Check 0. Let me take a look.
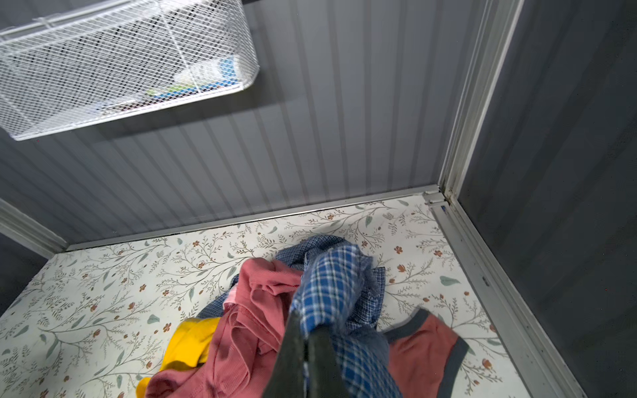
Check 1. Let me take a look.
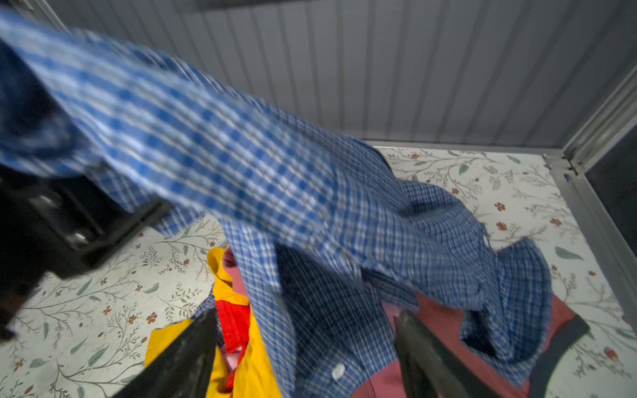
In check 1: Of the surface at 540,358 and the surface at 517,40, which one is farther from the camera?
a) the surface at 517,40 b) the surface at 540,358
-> a
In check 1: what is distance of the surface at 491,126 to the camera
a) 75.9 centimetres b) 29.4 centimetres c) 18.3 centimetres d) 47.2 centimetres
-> d
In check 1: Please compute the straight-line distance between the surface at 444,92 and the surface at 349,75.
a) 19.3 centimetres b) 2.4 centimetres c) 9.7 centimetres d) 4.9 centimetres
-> a
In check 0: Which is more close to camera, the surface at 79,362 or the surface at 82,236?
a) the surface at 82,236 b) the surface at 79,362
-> b
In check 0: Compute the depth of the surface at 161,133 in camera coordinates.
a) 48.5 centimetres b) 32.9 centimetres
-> a
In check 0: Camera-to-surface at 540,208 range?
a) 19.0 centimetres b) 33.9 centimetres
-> b
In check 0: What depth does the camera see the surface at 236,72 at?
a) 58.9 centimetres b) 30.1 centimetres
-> b
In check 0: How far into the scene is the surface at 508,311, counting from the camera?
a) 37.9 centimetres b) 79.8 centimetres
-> a
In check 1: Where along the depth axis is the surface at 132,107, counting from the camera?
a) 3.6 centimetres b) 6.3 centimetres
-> b
